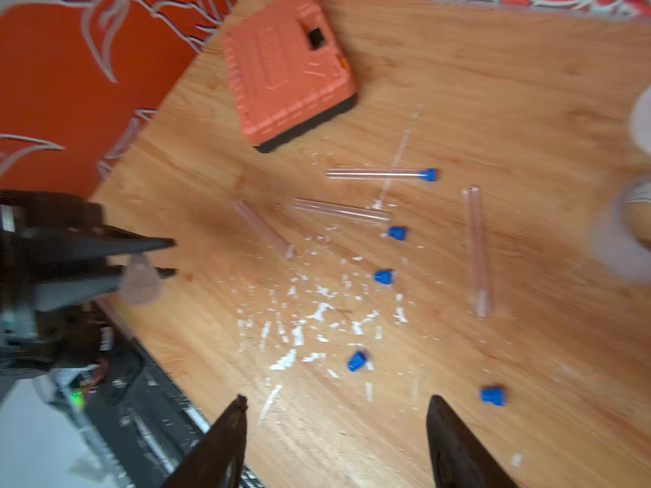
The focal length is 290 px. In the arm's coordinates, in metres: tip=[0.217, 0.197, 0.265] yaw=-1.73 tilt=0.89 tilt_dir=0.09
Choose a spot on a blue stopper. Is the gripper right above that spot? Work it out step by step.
Blue stopper: pixel (493, 397)
Where the gripper would land: (405, 388)
Error right in the image ≈ 0.087 m
Error up in the image ≈ -0.006 m
Image right, in the arm's axes = (cos(yaw), sin(yaw)) = (cos(-1.73), sin(-1.73)) = (-0.159, -0.987)
Image up, in the arm's axes = (-sin(yaw), cos(yaw)) = (0.987, -0.159)
Move = error right · image right + error up · image up = 0.087 · (-0.159, -0.987) + (-0.006) · (0.987, -0.159) = (-0.020, -0.085) m
Target = tip + move = (0.217, 0.197) + (-0.020, -0.085) = (0.197, 0.112) m
Length of the move = √((-0.020)² + (-0.085)²) = 0.087 m
Lined up (within 0.02 m)? 0.087 ≥ 0.02, so no
